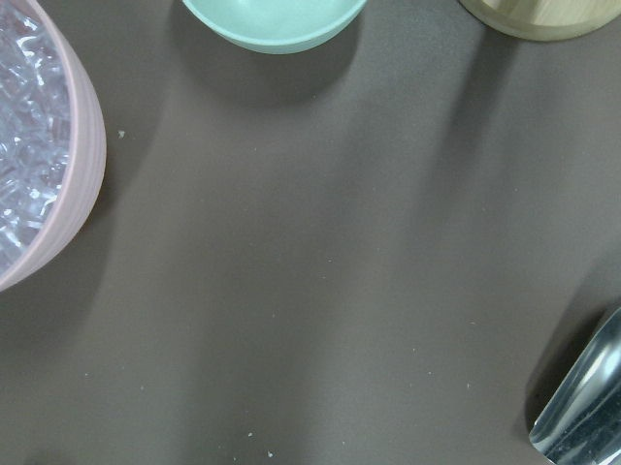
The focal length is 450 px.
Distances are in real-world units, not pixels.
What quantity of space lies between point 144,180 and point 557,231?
29.0 cm

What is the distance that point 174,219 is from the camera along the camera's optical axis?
0.319 meters

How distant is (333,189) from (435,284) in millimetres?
96

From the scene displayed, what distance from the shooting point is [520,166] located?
30.8 centimetres

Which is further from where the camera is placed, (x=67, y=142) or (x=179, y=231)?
(x=179, y=231)

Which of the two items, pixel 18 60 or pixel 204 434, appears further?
pixel 204 434

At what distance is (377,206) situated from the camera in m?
0.312

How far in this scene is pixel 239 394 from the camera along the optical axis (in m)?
0.313

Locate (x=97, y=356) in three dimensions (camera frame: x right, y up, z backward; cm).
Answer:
(-15.2, -9.0, -31.9)

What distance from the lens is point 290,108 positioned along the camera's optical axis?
317 mm

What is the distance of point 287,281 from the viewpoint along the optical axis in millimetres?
314

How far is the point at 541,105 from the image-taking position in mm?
309

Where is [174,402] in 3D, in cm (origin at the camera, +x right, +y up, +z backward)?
(-9.7, -12.1, -31.5)

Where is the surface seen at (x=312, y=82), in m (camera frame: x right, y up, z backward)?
(0.001, 0.105, -0.317)

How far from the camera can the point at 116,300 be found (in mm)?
319

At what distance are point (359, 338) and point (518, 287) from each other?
0.114 meters

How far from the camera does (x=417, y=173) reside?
0.312 meters

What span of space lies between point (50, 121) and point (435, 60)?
0.830 ft

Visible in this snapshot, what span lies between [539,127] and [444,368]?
17.8cm

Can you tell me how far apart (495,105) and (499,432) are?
0.224 meters
